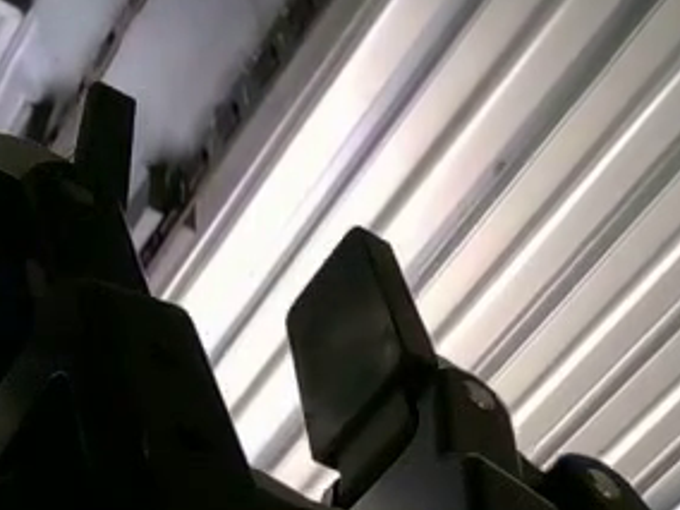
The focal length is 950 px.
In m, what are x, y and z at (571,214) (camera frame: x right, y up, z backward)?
(0.066, 0.012, -0.289)

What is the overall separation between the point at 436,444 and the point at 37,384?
47 mm

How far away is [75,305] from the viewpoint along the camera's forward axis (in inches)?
3.68

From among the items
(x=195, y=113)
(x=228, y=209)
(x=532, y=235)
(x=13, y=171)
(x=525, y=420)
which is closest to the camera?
(x=13, y=171)

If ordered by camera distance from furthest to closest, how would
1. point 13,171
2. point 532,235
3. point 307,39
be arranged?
point 532,235
point 307,39
point 13,171

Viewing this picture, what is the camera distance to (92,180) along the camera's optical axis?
0.386ft

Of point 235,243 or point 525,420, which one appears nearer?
point 235,243

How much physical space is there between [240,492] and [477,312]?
0.757ft

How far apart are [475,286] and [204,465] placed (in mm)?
226

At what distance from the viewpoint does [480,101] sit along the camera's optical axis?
0.266 m

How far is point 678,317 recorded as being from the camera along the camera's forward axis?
1.028ft

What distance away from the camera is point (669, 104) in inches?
10.82

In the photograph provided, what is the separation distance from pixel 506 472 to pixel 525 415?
22.8 cm

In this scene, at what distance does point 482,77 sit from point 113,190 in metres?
0.165

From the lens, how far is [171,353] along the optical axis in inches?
3.57

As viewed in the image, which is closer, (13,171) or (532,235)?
(13,171)

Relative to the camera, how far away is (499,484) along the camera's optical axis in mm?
101

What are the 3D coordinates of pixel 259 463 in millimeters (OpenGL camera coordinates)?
(-28, -71, -323)

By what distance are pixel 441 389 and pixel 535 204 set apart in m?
0.172

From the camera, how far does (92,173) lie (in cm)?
11.9

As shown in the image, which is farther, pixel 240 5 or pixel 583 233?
pixel 583 233

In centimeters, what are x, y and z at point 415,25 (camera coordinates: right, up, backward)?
(1.9, 6.0, -25.2)

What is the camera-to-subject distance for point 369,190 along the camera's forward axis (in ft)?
0.904
